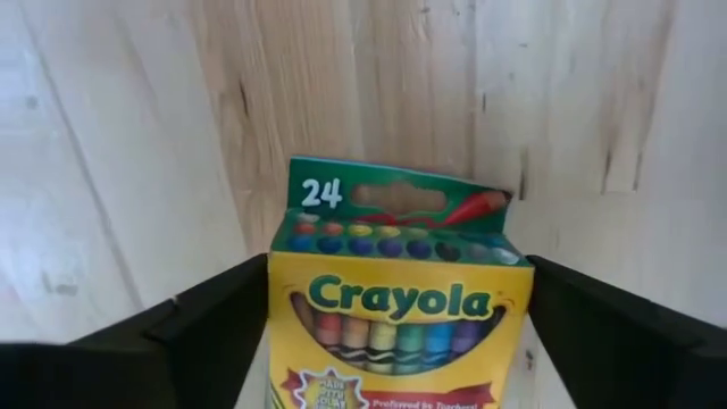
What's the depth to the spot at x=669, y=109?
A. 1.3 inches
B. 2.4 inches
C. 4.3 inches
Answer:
C
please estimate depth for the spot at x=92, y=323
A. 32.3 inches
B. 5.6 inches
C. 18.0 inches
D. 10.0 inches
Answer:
B
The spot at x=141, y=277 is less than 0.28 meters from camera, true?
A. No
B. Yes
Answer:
B
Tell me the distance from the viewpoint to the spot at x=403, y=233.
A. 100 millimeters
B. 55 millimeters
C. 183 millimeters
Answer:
A
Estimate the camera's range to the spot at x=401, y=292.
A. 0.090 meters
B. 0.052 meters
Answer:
A
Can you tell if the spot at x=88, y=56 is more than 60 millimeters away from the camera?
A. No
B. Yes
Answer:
B
